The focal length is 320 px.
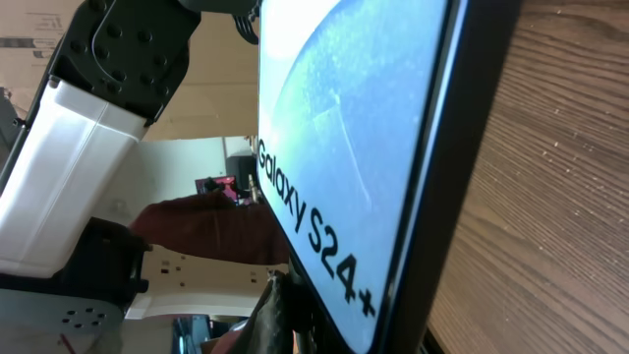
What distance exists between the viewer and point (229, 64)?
82.0 cm

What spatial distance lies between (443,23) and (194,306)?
14.56 inches

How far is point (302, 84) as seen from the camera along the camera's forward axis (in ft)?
0.207

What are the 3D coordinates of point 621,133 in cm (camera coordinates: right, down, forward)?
(18.1, -2.5, 18.5)

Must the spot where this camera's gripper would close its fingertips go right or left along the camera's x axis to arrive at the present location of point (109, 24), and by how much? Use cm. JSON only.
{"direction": "left", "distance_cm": 10.2}

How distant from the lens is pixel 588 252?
0.686ft

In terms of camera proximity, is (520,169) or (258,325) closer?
(258,325)

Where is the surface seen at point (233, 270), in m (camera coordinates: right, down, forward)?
(-0.092, 0.112, 0.374)

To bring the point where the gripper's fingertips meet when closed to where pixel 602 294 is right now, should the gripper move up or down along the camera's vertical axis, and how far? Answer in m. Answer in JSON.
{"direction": "down", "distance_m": 0.042}

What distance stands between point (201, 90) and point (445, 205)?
87.9 cm

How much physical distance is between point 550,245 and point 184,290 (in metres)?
0.327

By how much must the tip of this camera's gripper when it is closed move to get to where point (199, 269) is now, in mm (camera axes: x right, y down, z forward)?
(-124, 69, 256)

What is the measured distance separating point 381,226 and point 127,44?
181mm

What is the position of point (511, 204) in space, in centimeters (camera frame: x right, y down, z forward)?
(16.6, 2.4, 26.3)

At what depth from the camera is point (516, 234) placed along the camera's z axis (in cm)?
26.2

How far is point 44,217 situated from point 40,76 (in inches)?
25.66

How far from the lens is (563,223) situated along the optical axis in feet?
0.729

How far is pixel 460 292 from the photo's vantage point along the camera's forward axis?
0.335 meters

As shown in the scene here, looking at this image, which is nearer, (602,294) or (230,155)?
(602,294)

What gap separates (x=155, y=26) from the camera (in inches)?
6.49

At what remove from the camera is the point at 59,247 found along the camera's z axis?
0.244 meters

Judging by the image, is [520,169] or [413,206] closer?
[413,206]

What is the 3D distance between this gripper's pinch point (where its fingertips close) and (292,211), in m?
0.035

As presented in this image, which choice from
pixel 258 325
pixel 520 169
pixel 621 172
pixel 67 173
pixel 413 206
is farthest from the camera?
pixel 520 169

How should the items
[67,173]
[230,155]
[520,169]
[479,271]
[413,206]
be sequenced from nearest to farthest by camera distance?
[413,206] < [67,173] < [520,169] < [479,271] < [230,155]

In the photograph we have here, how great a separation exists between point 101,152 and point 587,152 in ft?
1.029

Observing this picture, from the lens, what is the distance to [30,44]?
0.654m
